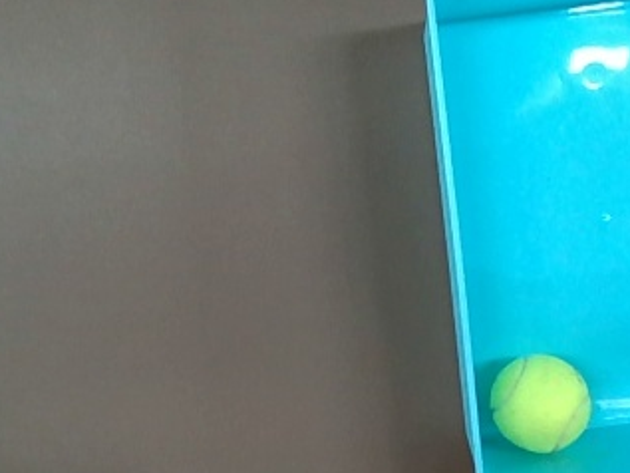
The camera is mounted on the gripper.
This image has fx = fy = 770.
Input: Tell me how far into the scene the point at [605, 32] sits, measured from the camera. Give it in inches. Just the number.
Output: 20.8
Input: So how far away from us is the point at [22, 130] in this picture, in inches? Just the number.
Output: 21.4
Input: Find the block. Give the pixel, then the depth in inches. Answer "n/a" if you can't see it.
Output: n/a
